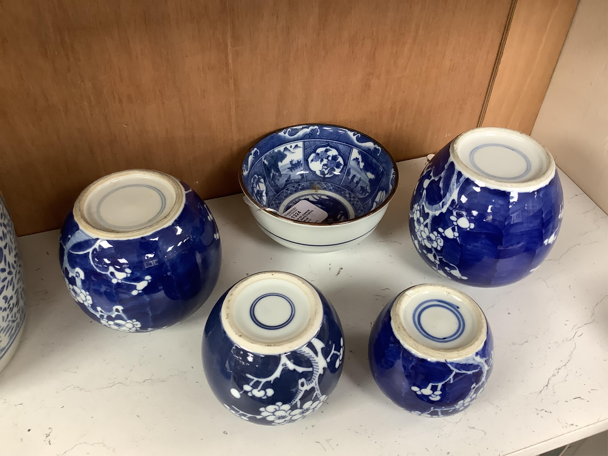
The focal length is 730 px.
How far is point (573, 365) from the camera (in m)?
0.633
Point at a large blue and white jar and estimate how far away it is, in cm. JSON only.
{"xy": [139, 251], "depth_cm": 56.8}
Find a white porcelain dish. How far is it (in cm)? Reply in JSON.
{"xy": [318, 186], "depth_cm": 77.7}
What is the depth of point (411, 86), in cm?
74.9
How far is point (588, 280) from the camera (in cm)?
70.0
